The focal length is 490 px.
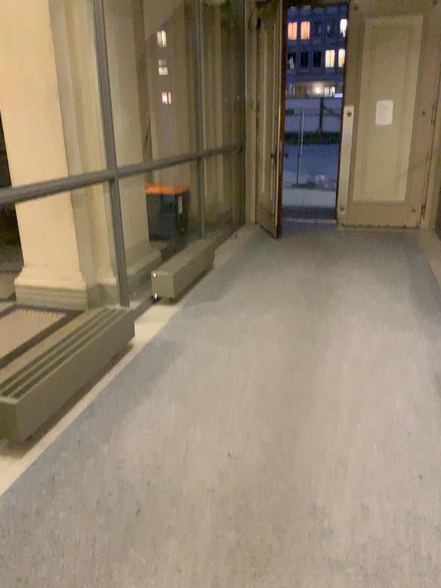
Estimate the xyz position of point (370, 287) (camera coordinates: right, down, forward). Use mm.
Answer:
(1432, -4, 4641)

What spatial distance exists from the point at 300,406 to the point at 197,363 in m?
0.81

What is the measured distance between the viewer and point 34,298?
4.21 meters

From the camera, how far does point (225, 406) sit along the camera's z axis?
8.93 ft

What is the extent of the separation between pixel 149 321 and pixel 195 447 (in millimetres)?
1645

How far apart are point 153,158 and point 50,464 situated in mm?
3277

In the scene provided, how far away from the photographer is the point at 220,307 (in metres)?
4.21

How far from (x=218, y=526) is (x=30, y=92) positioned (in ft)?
11.1

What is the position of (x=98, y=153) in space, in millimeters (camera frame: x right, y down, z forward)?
(-995, -1101, 4012)

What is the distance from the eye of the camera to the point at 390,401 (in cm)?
273

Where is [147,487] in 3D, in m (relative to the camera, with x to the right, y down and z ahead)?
(-0.32, 0.87, 2.12)

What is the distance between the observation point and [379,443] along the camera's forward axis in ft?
7.80

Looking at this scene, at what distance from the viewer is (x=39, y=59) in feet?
11.9

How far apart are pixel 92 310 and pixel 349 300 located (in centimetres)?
225

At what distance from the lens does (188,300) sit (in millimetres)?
4375

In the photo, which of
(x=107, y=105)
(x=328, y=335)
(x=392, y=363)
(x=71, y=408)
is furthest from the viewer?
(x=107, y=105)

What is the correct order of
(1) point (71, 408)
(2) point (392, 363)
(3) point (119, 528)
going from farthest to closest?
1. (2) point (392, 363)
2. (1) point (71, 408)
3. (3) point (119, 528)

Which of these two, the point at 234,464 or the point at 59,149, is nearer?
the point at 234,464

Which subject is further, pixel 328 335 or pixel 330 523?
pixel 328 335

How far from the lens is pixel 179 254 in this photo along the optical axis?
4.53 m

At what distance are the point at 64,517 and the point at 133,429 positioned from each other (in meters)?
0.62

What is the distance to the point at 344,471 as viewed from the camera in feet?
7.19

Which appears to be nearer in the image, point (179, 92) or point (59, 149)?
point (59, 149)
